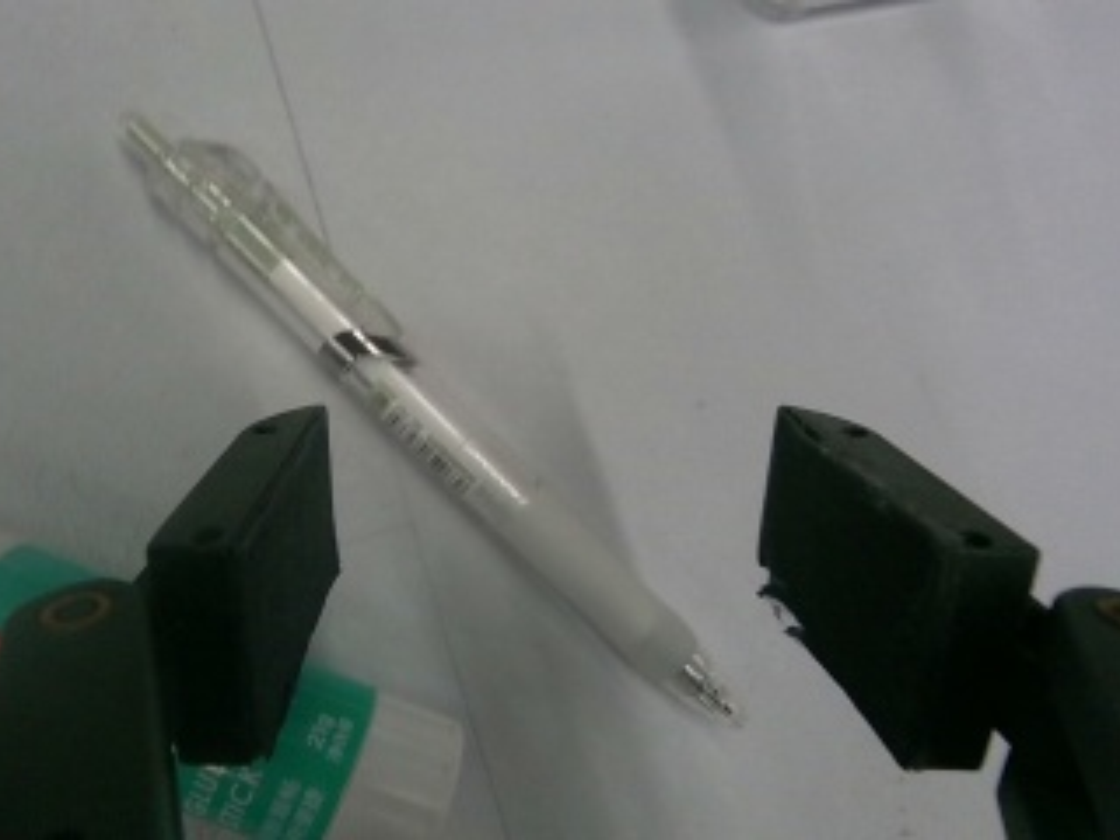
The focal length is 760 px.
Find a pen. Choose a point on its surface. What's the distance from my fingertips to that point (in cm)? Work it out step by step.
Where the fingertips would meet: pixel (541, 463), depth ≈ 11.2 cm
Pen: pixel (211, 190), depth ≈ 13.2 cm
Forward = object depth - fingertip depth = 13.2 - 11.2 = 2.0 cm
Right of the fingertips ≈ -5.6 cm
Down from the fingertips ≈ -4.6 cm
Straight-line distance = √(forward² + right² + down²) = √(2.0² + (-5.6)² + (-4.6)²) = 7.5 cm
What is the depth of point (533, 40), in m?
0.155
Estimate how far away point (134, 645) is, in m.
0.061
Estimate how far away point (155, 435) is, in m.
0.130
